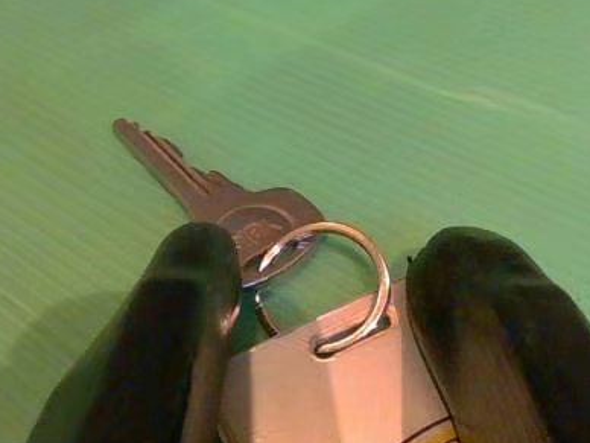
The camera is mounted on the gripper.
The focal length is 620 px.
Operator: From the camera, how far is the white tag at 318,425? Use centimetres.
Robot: The white tag at 318,425 sits about 9.3 cm away.
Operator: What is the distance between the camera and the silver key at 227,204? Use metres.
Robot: The depth is 0.128 m.
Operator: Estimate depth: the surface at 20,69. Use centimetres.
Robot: Close to 16.3 cm.
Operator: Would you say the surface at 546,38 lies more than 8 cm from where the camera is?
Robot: yes
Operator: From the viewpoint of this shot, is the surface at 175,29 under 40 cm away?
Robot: yes
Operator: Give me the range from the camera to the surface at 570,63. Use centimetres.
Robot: Its depth is about 15.5 cm.
